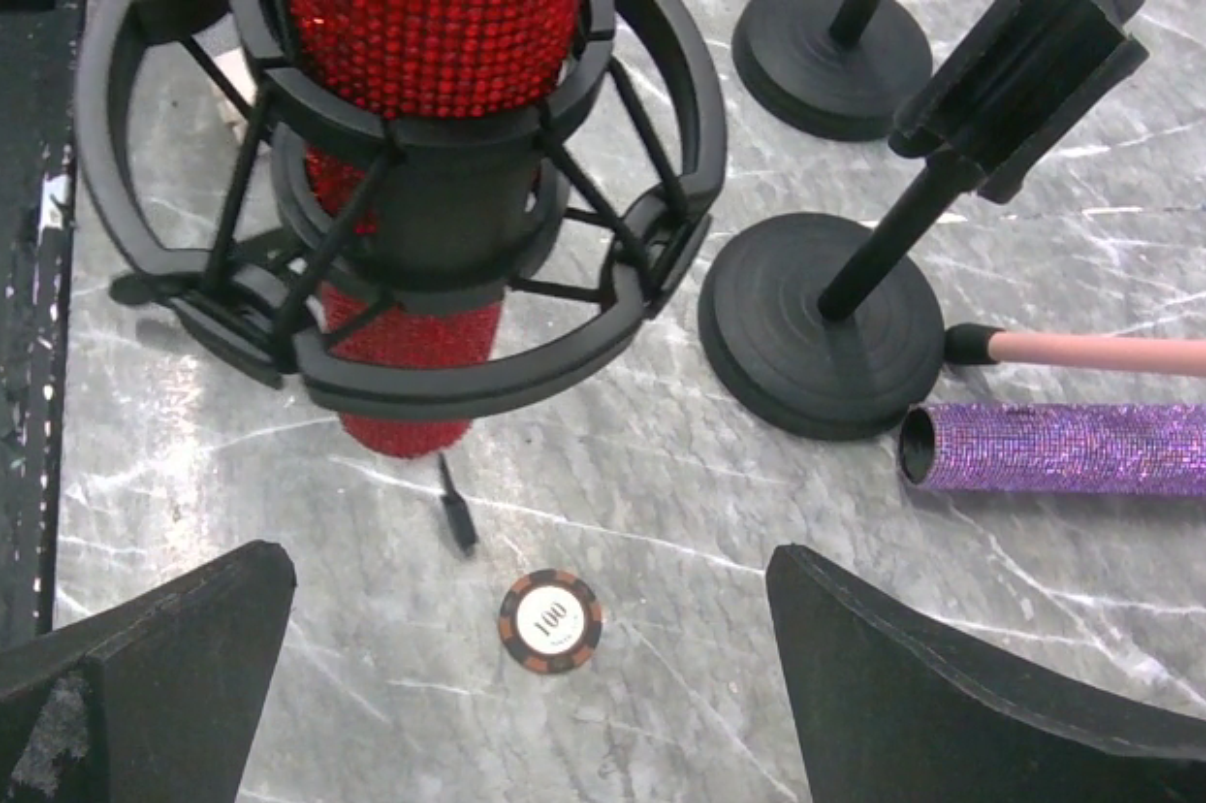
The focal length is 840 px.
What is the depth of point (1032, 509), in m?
0.37
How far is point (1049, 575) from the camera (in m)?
0.36
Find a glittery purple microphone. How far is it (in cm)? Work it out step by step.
Location: (1187, 450)
Opposite edges: (1129, 406), (1129, 493)
Size in the image = 493 - 406 = 87 px
Real size ~ 3.7 cm
Distance from the camera = focal length * real size / size in the image = 840 * 3.7 / 87 = 35.7 cm
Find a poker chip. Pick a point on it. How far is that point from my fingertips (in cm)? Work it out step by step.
Where the fingertips would meet: at (521, 567), depth ~ 14.9 cm
Poker chip: at (553, 610), depth ~ 33.0 cm
Ahead = object depth - fingertip depth = 33.0 - 14.9 = 18.1 cm
Right of the fingertips ~ 0.5 cm
Down from the fingertips ~ 3.9 cm
Distance = sqrt(ahead**2 + right**2 + down**2) = sqrt(18.1**2 + 0.5**2 + 3.9**2) = 18.5 cm
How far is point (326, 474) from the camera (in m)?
0.34
